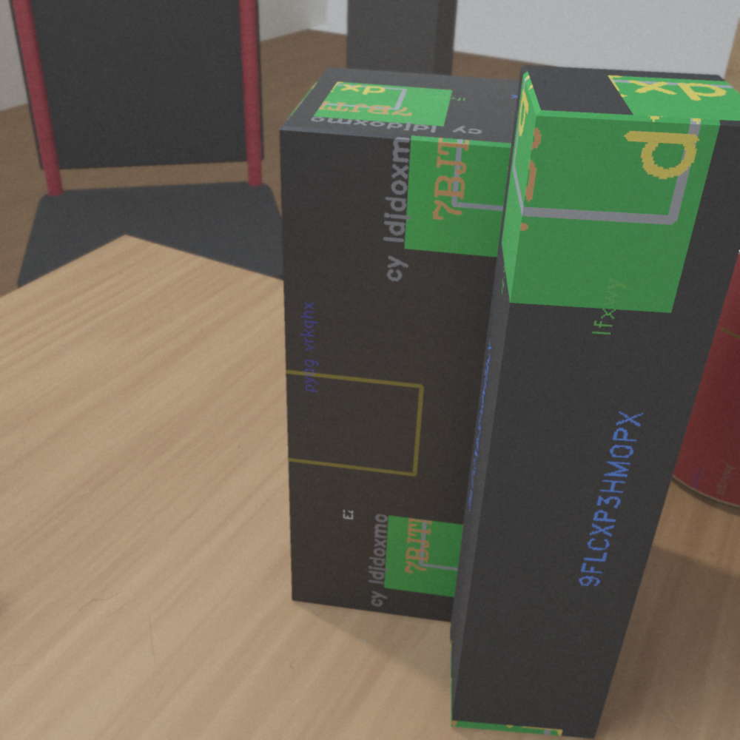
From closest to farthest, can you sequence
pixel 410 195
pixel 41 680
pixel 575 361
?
pixel 575 361, pixel 410 195, pixel 41 680

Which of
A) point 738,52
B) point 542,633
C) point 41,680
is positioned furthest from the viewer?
point 738,52

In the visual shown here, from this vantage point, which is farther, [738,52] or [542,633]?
[738,52]

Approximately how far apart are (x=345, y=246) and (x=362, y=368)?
37 millimetres

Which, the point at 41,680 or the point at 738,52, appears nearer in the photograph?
the point at 41,680

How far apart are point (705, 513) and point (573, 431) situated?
176 mm

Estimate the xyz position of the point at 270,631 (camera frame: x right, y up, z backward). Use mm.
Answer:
(-33, -87, -281)

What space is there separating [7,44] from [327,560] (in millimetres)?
3810

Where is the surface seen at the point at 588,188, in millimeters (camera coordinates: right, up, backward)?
(41, 34, -159)

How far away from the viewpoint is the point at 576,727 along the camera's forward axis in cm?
24.8

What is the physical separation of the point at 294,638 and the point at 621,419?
0.474ft

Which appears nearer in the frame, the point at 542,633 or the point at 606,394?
the point at 606,394

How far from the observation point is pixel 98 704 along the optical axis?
0.26 metres

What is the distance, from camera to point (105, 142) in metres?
1.58

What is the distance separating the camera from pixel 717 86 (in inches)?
6.75

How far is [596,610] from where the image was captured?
0.725 feet

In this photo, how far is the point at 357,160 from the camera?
0.20m

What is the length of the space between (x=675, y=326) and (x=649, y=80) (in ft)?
0.17

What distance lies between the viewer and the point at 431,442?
0.805ft

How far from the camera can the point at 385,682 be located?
0.27 m

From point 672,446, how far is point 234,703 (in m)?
0.15

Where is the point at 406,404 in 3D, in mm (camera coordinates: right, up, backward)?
(10, -10, -239)

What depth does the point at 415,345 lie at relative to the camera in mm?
228
